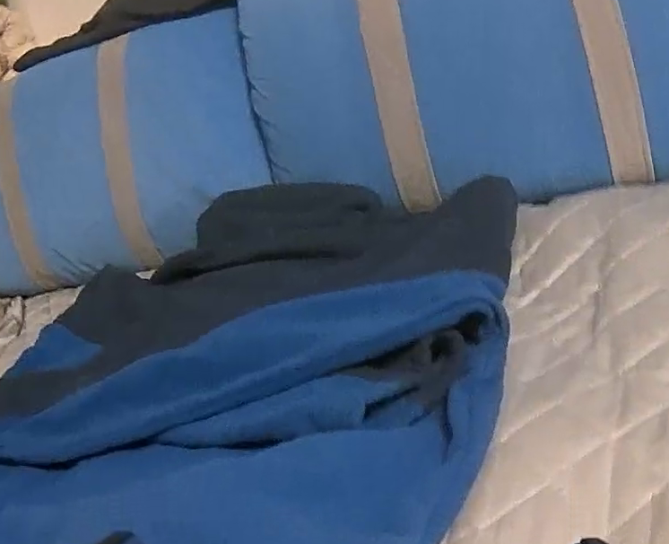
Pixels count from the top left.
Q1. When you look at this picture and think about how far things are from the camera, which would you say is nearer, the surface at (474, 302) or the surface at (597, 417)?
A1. The surface at (597, 417).

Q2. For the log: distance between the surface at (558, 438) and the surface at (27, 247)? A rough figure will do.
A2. 78 cm.

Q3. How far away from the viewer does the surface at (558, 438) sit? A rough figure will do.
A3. 35 cm.

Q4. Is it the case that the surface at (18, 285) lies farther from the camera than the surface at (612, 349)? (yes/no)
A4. Yes.

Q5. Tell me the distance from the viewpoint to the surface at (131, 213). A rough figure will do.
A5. 82 cm.

